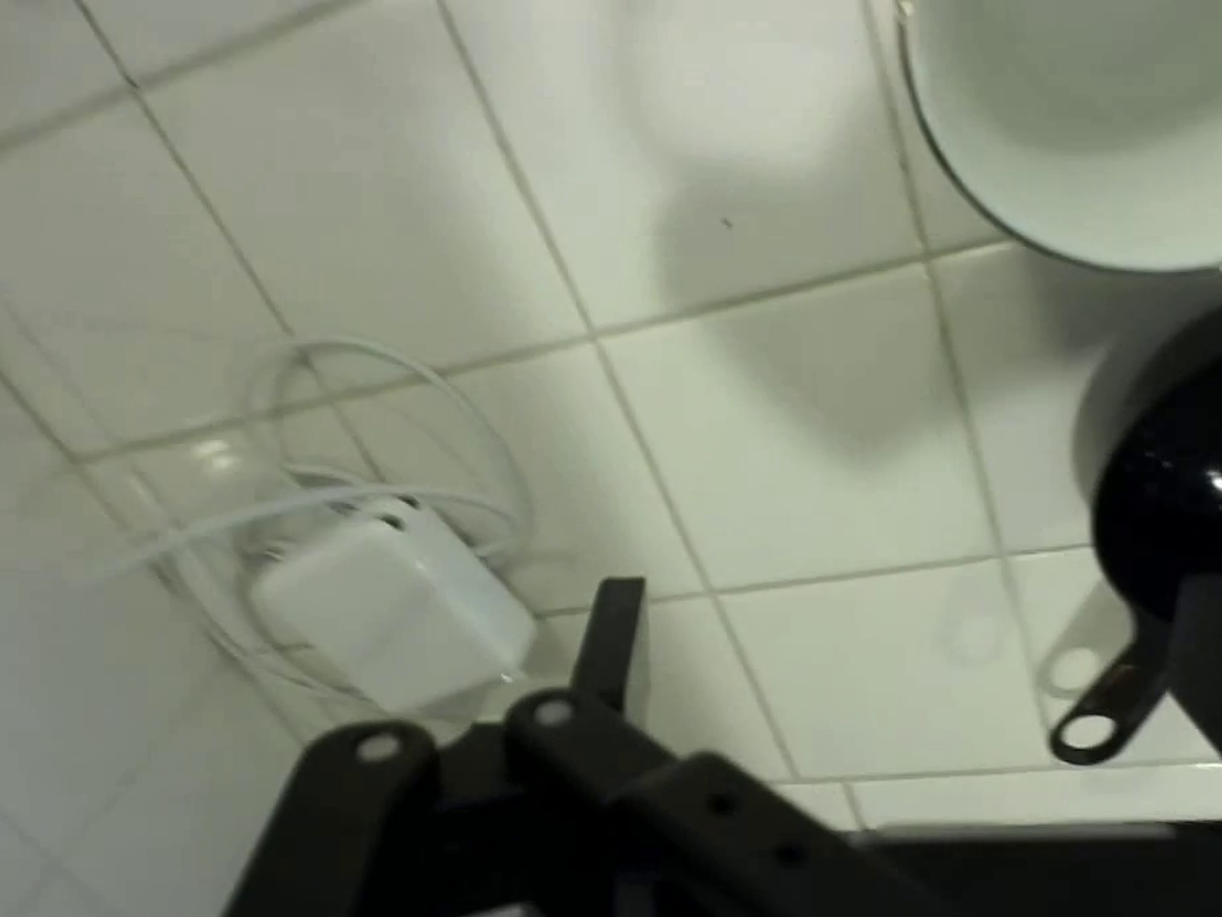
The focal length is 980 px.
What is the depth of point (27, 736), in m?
0.38
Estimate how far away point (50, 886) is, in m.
0.38
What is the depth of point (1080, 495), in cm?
32.5
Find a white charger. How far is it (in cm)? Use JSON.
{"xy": [383, 591], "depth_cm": 36.4}
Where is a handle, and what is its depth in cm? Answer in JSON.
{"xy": [1128, 688], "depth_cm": 35.8}
